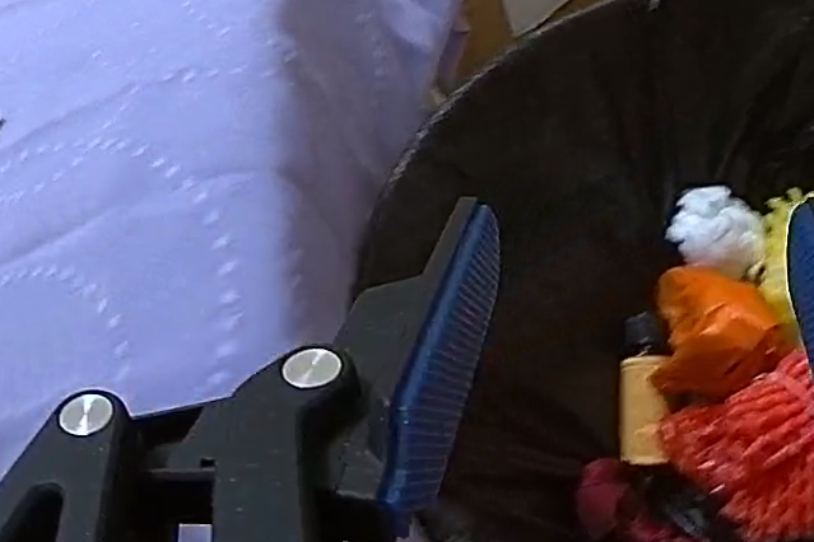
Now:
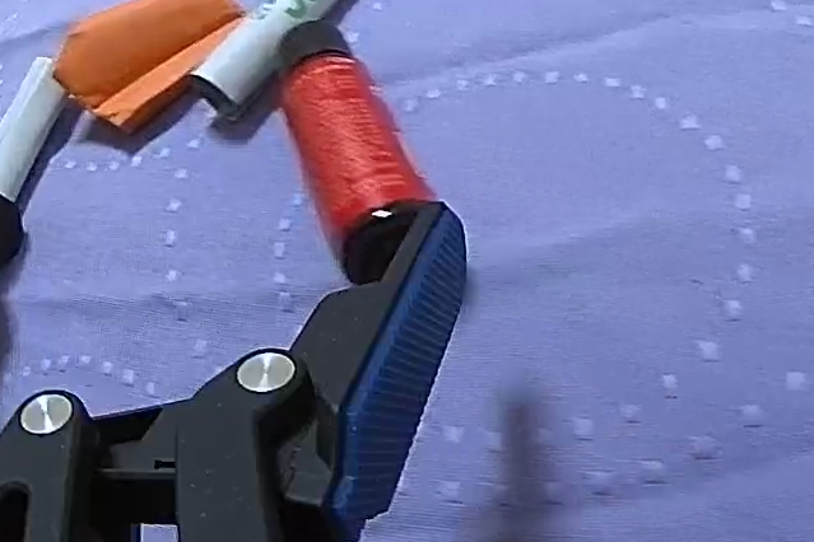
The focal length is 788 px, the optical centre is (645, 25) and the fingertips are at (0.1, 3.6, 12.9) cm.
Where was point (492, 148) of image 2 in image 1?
[0, 335]
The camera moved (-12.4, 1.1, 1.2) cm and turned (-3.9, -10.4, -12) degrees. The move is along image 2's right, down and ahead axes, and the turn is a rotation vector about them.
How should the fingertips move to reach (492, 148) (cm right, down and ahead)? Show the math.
Match in image 1: (0, 335)
Lens distortion: too large to triangulate
Depth ≈ 16.8 cm
Right of the camera = (x − centre x) × depth / focal length = (492 − 645) × 16.8 / 788 = -3.3 cm
Down from the camera = (y − centre y) × depth / focal length = (148 − 25) × 16.8 / 788 = 2.6 cm
From the fingertips = (right, down, depth) − fingertips = (-3.3, 2.6, 16.8) − (0.1, 3.6, 12.9) = (-3.4, -1.0, 3.9) cm
Would the fingertips close on that exact spot? no
